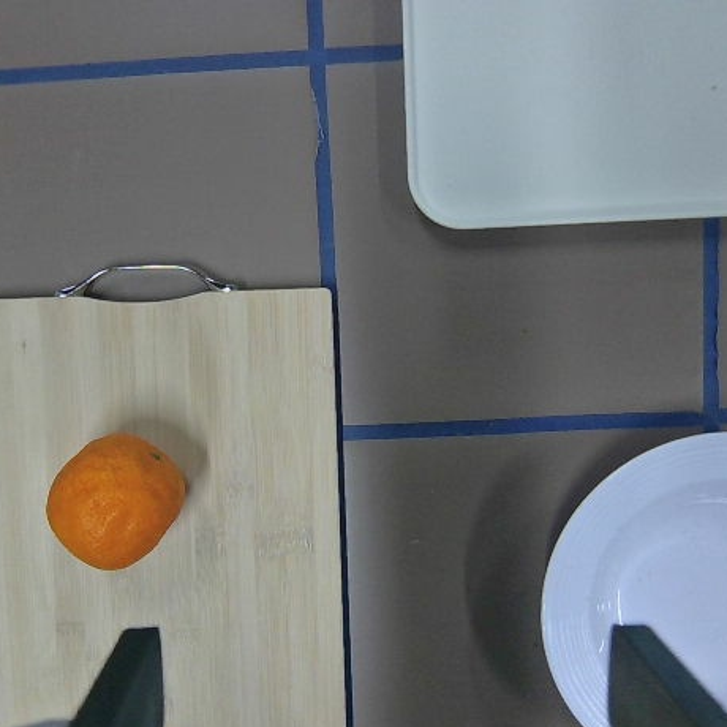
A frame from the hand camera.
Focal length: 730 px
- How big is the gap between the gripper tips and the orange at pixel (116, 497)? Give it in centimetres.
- Roughly 29.3 cm.
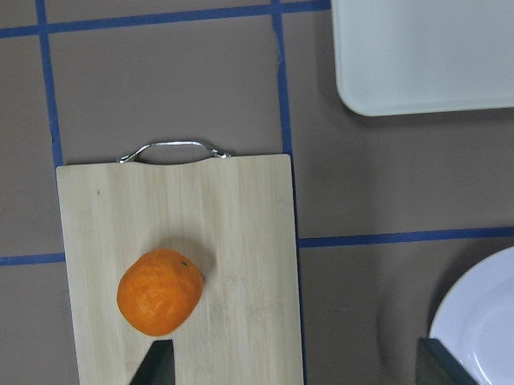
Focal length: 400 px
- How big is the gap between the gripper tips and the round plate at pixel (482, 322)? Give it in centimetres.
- Roughly 27.8 cm.
